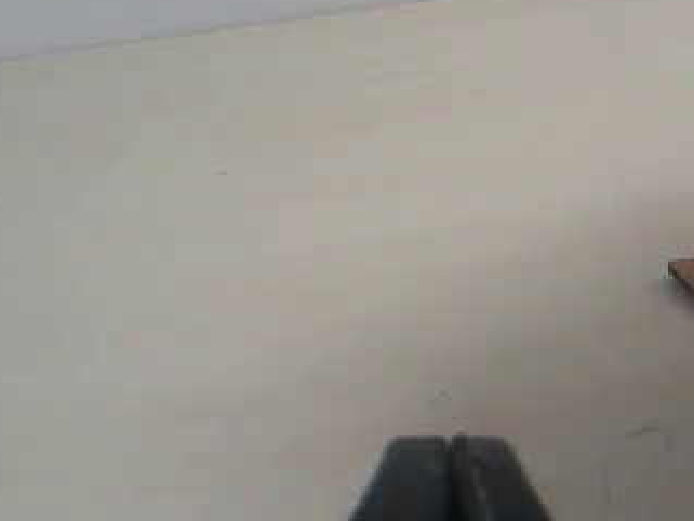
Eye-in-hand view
[request] how far the point at 543,338 from the point at 528,122
[A] 4.5 centimeters [B] 15.8 centimeters [C] 8.4 centimeters [D] 29.6 centimeters
[reply] [B]
[request] how far the point at 349,314 from the point at 379,14
[A] 9.2 centimeters [B] 13.4 centimeters [C] 28.3 centimeters [D] 19.5 centimeters
[reply] [C]
[request] how far the point at 238,11 from the point at 414,143
[A] 12.2 centimeters [B] 7.6 centimeters [C] 19.6 centimeters [D] 4.7 centimeters
[reply] [C]
[request] What's nearer the camera in this picture, the point at 349,314 or the point at 528,122?
[A] the point at 528,122 [B] the point at 349,314
[reply] [B]
[request] Could you estimate how far the point at 379,14 is from the camera?
[A] 117.2 centimeters [B] 215.3 centimeters [C] 395.6 centimeters [D] 63.8 centimeters
[reply] [D]
[request] Between the point at 215,359 and the point at 414,143, which is at greater depth?
[A] the point at 414,143 [B] the point at 215,359
[reply] [A]
